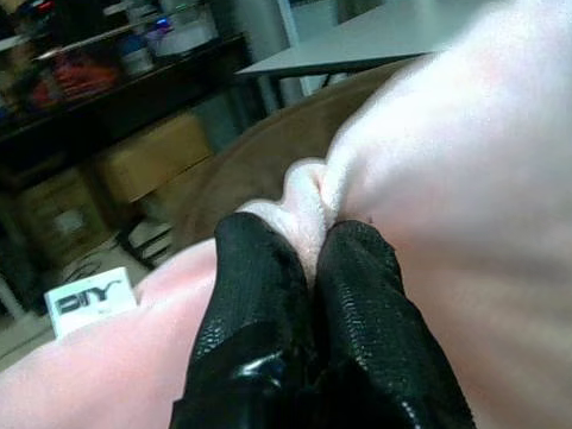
### Which one is more in the foreground, the surface at [123, 390] or the surface at [288, 124]?
the surface at [123, 390]

### Distance, the surface at [339, 239] to the surface at [249, 276]?
2.0 cm

### Please report the distance between the lens and the surface at [376, 333].
6.3 cm

### For this image, determine the depth of the surface at [344, 340].
6.4 cm

### For the log: distance between the surface at [344, 340] and the surface at [376, 333]?
0.4 cm

### Range to the surface at [249, 276]?
7.0 cm

### Tell me the distance between the camera and the surface at [339, 239].
8.3 cm

